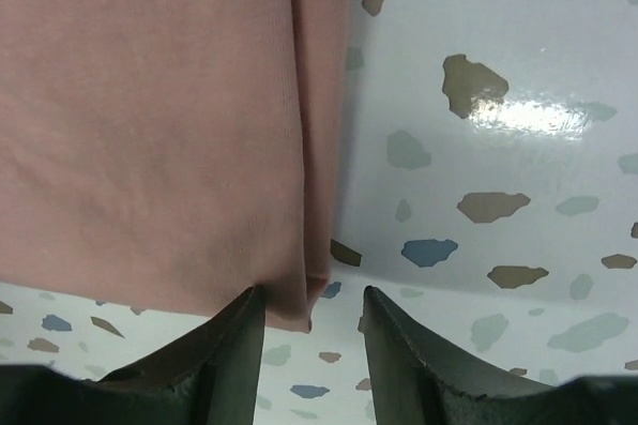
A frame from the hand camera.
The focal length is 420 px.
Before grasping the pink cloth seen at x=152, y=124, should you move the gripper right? No
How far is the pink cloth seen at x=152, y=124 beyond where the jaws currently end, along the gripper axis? Roughly 0.029 meters
